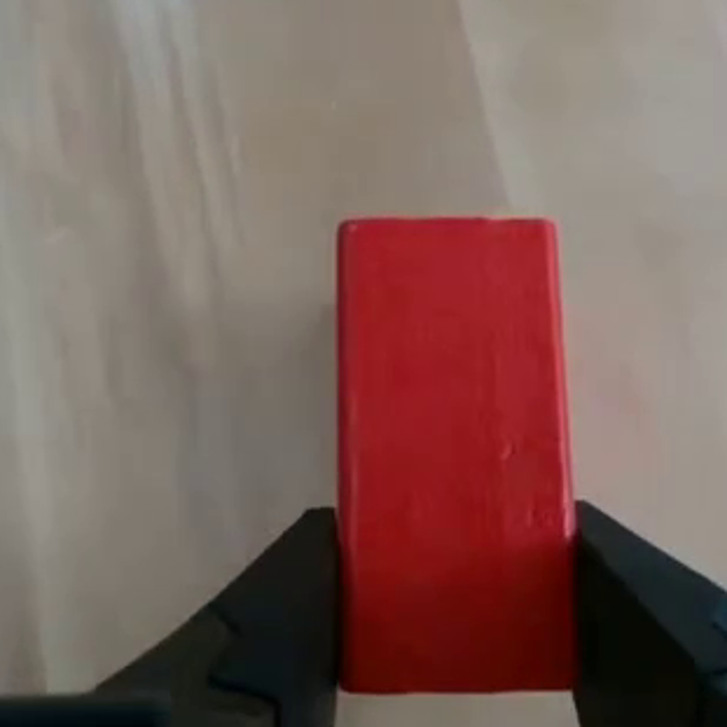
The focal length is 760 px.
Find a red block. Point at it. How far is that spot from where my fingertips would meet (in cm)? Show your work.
Where the fingertips would meet: at (446, 538), depth ≈ 10.9 cm
Red block: at (454, 452), depth ≈ 9.5 cm
Ahead = object depth − fingertip depth = 9.5 − 10.9 = -1.4 cm
Right of the fingertips ≈ 0.0 cm
Down from the fingertips ≈ -1.3 cm
Total distance = √(ahead² + right² + down²) = √((-1.4)² + 0.0² + (-1.3)²) = 1.9 cm
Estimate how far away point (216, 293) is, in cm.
13.3
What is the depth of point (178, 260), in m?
0.134
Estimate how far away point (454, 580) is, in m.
0.092
